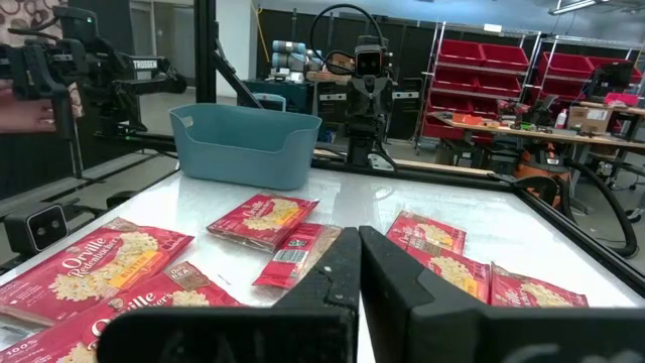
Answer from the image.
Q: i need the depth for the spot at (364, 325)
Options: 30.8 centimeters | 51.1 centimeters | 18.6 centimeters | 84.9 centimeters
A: 30.8 centimeters
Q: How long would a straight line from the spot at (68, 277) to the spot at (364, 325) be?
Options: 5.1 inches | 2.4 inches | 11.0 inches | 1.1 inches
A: 11.0 inches
